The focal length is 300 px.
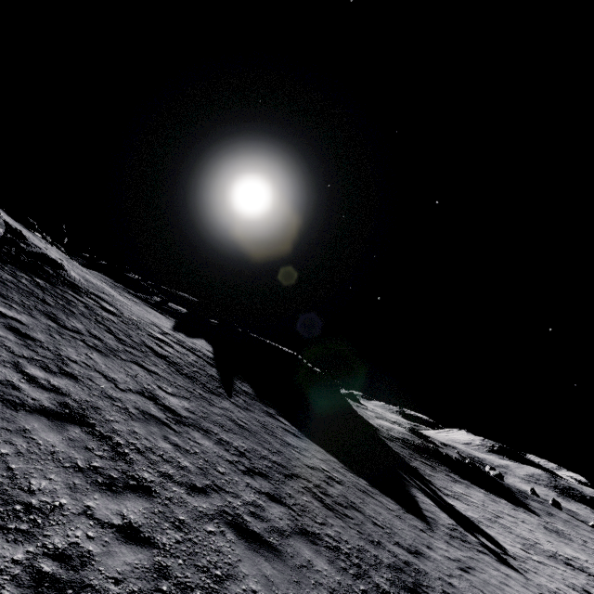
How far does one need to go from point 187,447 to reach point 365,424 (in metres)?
34.3

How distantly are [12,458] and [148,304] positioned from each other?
97.3ft

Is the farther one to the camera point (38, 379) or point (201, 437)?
point (201, 437)

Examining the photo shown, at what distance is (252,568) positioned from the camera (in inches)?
197

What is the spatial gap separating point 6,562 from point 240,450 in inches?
261

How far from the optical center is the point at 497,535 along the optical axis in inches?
698

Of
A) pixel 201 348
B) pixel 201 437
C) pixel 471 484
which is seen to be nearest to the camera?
pixel 201 437

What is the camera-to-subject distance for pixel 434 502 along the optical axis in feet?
59.1

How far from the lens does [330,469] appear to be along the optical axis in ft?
42.1

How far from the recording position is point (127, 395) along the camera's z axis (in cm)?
850

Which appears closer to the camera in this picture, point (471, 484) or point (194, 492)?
point (194, 492)

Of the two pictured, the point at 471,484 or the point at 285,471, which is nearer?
the point at 285,471

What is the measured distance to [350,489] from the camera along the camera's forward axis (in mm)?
11703

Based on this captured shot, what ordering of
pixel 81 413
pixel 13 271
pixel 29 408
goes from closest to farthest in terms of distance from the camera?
pixel 29 408 → pixel 81 413 → pixel 13 271

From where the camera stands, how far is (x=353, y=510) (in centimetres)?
988

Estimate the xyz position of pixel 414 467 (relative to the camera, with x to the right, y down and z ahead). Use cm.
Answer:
(1103, 1599, 2789)

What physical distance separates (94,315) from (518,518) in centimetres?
3954

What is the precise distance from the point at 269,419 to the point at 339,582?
9.36 meters

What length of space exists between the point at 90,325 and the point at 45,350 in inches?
194

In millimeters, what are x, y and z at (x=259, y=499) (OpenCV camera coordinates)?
(-911, 4916, 7199)

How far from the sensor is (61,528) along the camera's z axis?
12.6 feet

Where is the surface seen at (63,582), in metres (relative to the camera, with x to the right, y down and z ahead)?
(-2.58, 3.15, 3.28)

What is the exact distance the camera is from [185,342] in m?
22.2
